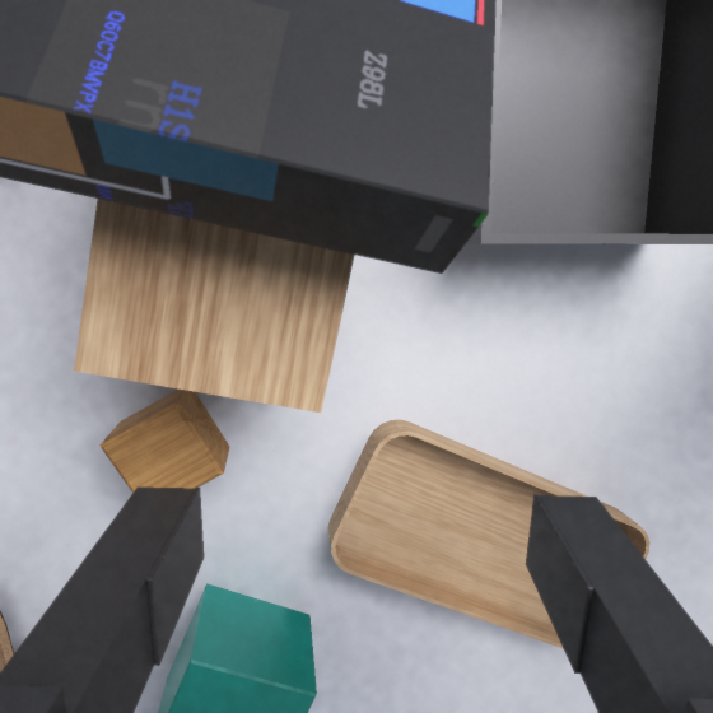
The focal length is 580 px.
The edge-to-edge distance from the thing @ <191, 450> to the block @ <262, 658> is 0.05 m.
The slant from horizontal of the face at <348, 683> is 0 degrees.
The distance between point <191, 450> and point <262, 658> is 0.09 m.
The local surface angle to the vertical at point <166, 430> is 90 degrees.
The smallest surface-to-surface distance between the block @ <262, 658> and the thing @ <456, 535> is 0.03 m.
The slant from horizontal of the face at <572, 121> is 0 degrees.
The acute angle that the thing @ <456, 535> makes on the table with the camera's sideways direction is 25 degrees.
